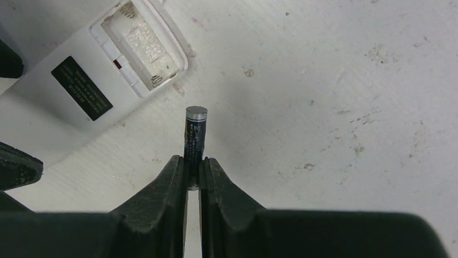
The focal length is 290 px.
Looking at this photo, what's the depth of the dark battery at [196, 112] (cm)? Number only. 13.2
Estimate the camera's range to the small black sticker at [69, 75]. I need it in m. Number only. 0.167
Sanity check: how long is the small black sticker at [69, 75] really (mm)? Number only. 36
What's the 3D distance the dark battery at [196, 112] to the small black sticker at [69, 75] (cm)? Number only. 8.5
